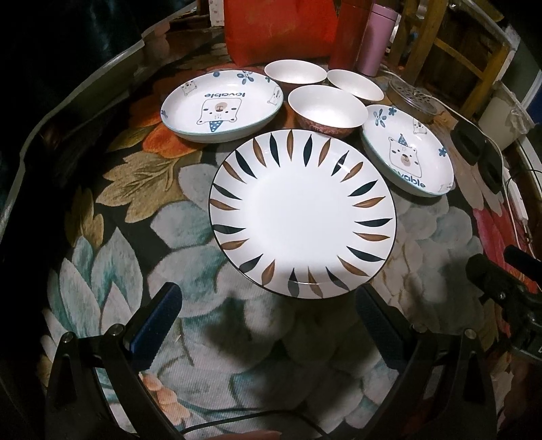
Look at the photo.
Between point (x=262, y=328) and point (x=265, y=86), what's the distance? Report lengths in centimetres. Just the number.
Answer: 34.5
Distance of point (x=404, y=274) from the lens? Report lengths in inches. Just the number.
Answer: 8.2
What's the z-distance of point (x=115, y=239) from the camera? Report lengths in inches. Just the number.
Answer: 8.1
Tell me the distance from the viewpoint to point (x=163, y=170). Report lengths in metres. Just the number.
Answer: 0.246
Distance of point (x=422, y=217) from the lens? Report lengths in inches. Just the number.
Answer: 9.4
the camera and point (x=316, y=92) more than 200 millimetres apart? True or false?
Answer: True
